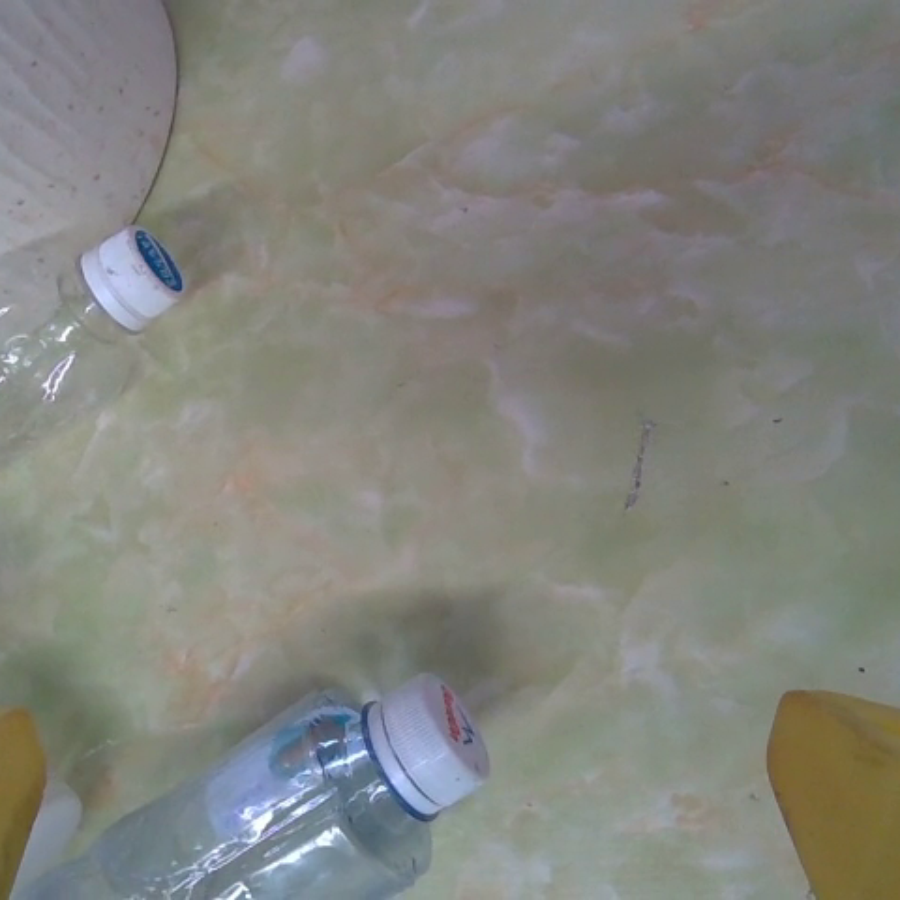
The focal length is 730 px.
If the arm adds an item to the left end of the row formed by the white cap at 428,745 and the white-capped bottle at 6,360, which one does it go next to, the white cap at 428,745 or the white-capped bottle at 6,360?
=> the white-capped bottle
Which side of the white-capped bottle at 6,360 needs a block so the white cap at 428,745 can't slide sideways into it, right or left, from the camera's view?
=> right
In a top-to-bottom list of what's in the photo, would the white-capped bottle at 6,360 be placed ahead of the white cap at 428,745?
=> yes
